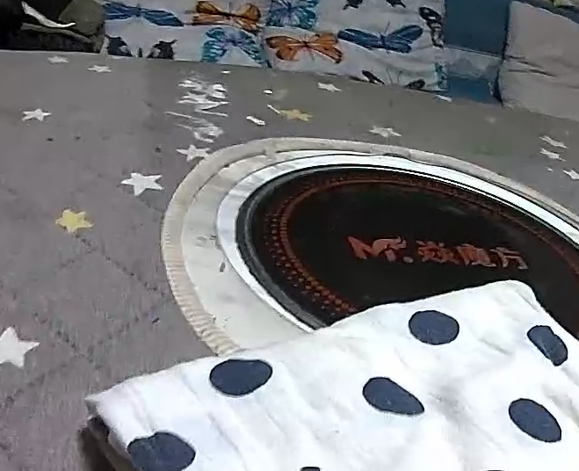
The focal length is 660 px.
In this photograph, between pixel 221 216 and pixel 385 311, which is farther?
pixel 221 216

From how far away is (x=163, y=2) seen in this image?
68.80 inches

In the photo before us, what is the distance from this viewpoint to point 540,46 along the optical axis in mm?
2046

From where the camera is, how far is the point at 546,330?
25.0cm

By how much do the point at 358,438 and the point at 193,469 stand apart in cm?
4.8

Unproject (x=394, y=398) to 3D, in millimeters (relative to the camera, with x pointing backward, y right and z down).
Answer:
(-199, 32, 51)

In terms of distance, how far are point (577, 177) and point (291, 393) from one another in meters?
0.43

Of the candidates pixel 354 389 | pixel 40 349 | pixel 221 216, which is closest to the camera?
pixel 354 389

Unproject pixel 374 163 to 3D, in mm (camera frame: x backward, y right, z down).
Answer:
(-472, 61, -53)

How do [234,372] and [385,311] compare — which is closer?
[234,372]

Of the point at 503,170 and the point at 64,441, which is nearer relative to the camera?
the point at 64,441

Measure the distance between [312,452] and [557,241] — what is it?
12.02 inches

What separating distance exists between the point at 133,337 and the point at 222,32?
64.54 inches

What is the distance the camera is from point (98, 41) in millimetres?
1596

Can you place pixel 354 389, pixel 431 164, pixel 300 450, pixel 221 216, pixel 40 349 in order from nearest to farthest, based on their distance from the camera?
pixel 300 450 → pixel 354 389 → pixel 40 349 → pixel 221 216 → pixel 431 164

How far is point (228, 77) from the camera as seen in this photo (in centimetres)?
59.0

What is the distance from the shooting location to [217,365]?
0.674 ft

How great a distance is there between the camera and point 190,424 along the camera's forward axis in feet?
0.58

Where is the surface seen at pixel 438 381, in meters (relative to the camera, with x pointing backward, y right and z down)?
(-0.212, 0.050, 0.049)

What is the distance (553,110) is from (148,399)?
211.4 cm

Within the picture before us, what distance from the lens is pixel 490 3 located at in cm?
204.4

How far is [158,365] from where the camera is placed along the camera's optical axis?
243 mm

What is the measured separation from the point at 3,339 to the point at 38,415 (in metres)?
0.04
